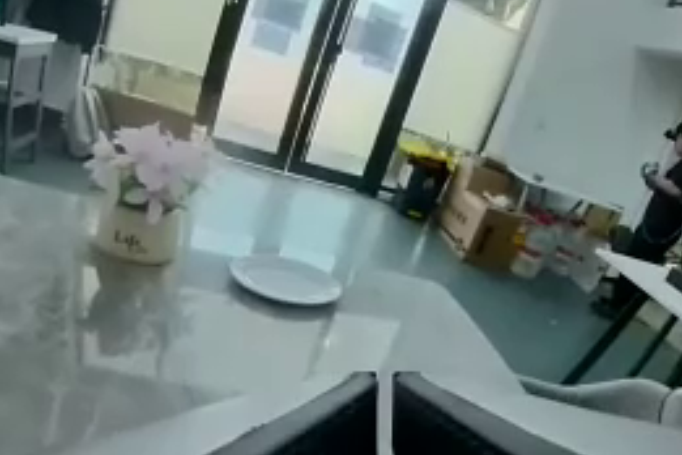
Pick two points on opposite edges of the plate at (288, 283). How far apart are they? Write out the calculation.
True span ~ 17.2 cm
Opposite edges: (230, 264), (337, 300)
Span in the image = sqrt((337 - 230)**2 + (300 - 264)**2) = 113 px
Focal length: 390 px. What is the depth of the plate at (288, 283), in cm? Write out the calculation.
Depth = focal length * true span / span in the image = 390 * 17.2 / 113 = 59.4 cm
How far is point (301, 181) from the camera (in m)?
3.257
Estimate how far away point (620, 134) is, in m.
3.706
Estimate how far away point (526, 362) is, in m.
1.894
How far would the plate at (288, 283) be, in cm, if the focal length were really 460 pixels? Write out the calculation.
Depth = focal length * true span / span in the image = 460 * 17.2 / 113 = 70.0 cm
